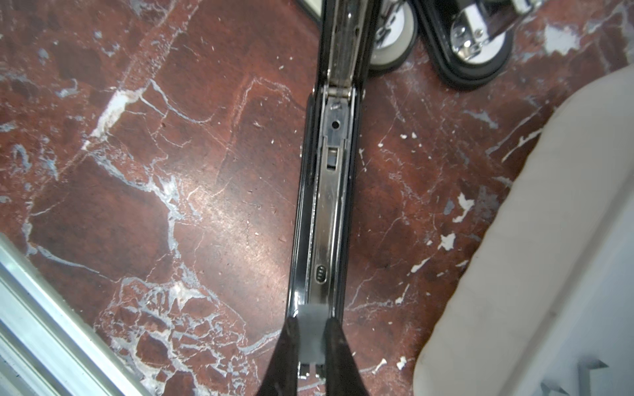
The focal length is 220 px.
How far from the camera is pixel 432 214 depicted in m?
0.139

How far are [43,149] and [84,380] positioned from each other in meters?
0.153

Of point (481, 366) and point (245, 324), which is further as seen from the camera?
point (245, 324)

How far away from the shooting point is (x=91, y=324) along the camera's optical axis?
0.155 meters

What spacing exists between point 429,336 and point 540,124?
0.139 meters

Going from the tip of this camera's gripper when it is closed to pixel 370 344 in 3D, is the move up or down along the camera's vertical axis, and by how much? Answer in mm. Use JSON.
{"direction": "down", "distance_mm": 39}

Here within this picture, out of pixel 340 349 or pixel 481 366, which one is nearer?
pixel 340 349

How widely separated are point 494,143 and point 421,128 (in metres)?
0.044

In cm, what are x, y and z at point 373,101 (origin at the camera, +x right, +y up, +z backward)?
(3.9, 5.5, -13.5)

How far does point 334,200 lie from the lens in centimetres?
11.2

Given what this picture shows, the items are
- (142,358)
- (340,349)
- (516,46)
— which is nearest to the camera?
(340,349)

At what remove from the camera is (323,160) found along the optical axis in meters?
0.112

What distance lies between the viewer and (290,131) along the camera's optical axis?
0.138 meters

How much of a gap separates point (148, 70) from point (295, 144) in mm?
101

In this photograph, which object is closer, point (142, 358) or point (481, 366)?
point (481, 366)

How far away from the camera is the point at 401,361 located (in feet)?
0.487

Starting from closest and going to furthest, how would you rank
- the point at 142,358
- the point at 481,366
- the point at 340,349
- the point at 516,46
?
the point at 340,349 < the point at 481,366 < the point at 516,46 < the point at 142,358

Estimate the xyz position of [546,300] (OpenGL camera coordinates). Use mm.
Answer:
(87, -35, -82)

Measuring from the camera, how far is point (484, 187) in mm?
137

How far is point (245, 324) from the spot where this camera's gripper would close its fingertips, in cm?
7.5

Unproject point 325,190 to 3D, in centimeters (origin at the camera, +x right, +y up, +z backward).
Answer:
(0.8, 0.4, -11.2)

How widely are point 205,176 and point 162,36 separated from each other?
0.083 metres

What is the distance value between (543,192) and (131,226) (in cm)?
23.3

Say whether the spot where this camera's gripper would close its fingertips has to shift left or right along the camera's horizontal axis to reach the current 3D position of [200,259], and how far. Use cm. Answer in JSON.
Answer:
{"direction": "left", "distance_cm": 7.0}

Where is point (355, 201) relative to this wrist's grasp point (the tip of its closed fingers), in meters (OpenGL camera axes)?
(0.030, 0.049, -0.046)

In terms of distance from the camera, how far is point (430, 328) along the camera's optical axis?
5.74 inches

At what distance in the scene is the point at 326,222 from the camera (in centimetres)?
11.2
